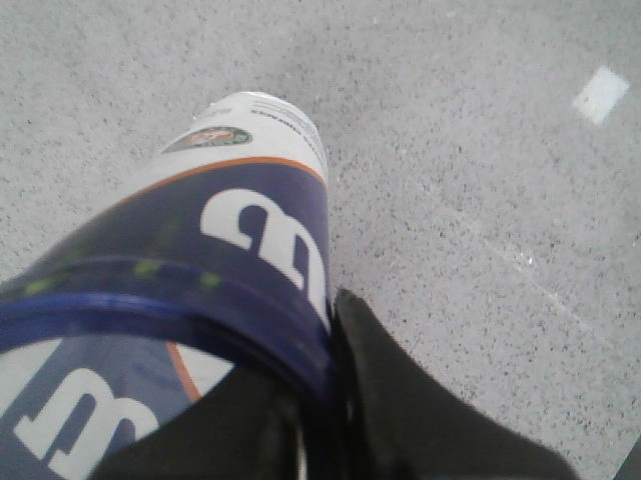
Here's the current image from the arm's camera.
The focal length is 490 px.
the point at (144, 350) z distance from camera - 11 centimeters
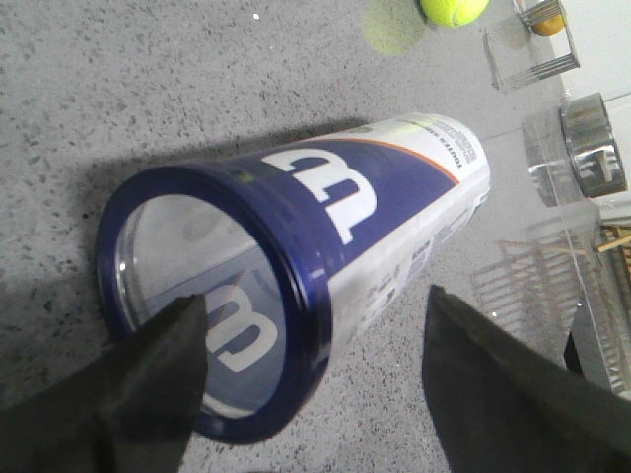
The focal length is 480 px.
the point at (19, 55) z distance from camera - 15 centimeters
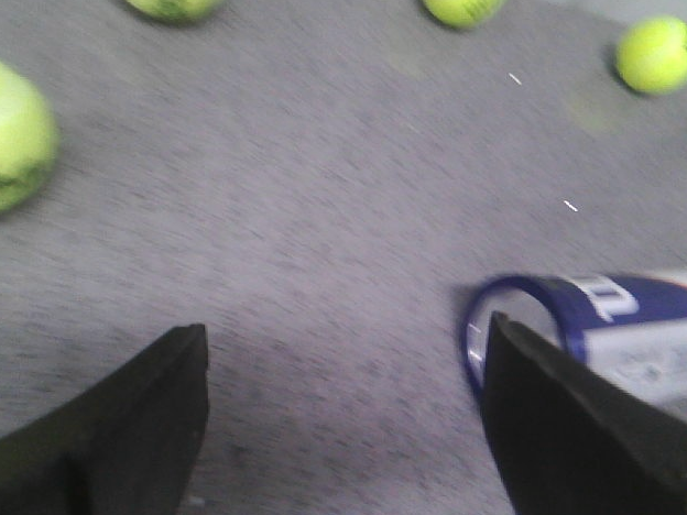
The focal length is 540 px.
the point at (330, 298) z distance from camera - 29 centimeters
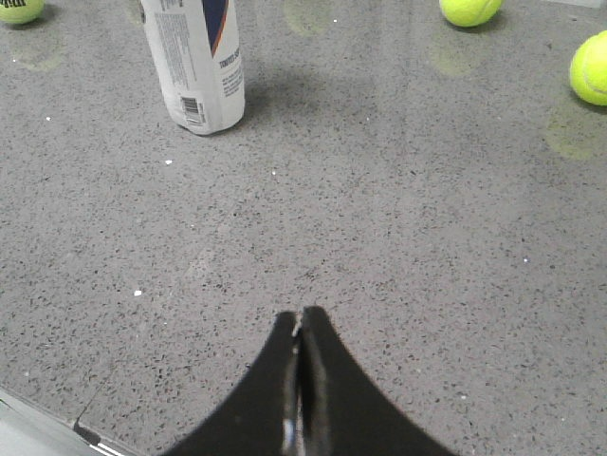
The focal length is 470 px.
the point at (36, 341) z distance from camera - 30 centimeters
